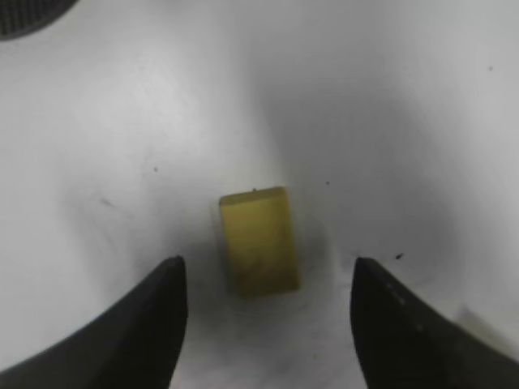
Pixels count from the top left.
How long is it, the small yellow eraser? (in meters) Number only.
0.037
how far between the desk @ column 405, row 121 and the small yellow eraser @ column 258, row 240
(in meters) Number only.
0.065
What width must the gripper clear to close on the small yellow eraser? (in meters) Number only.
0.024
